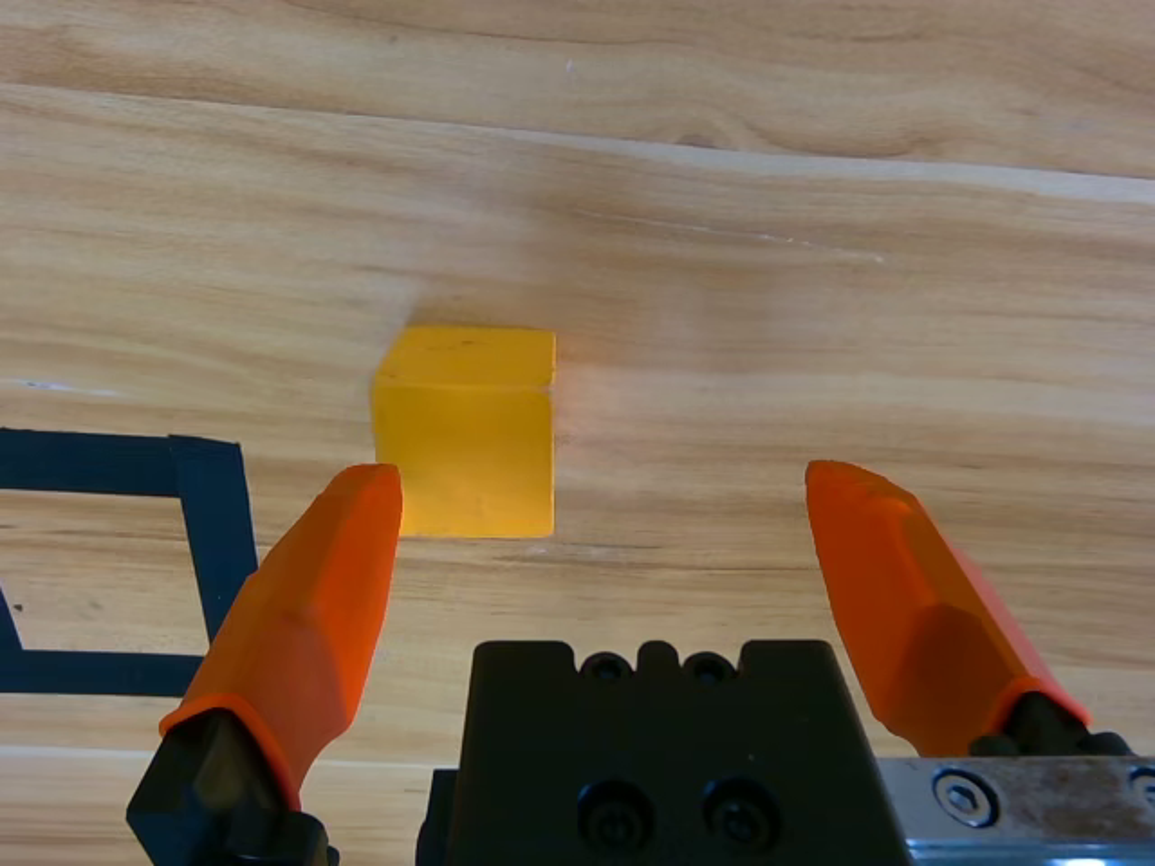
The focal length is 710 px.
<question>To narrow the gap between the black tape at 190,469 and the yellow cube at 462,414 by nudging only the yellow cube at 462,414, which side of the yellow cube at 462,414 do you touch, right or left, in the camera's view?</question>
<answer>right</answer>
<question>The black tape gets reached by a sideways scan starting at the image centre if the scan goes which way, right or left?</question>
<answer>left</answer>
